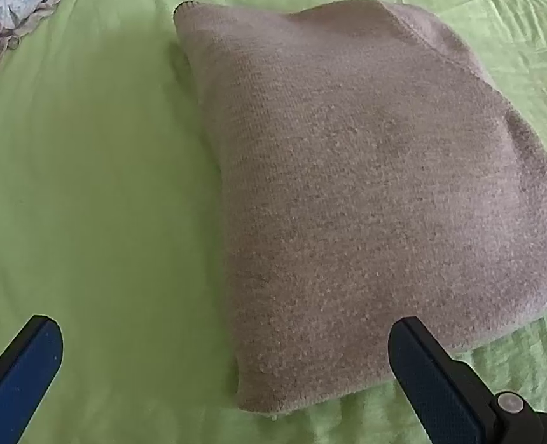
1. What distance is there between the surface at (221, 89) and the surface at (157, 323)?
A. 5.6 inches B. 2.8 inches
A
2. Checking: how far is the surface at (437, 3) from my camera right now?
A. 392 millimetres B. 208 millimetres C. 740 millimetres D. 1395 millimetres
A
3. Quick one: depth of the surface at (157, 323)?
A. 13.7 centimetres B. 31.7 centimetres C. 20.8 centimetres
C
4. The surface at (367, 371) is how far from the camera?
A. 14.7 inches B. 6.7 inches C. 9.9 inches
B
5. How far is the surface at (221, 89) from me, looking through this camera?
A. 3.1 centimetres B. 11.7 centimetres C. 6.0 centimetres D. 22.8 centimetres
D
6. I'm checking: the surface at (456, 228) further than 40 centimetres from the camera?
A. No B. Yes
A
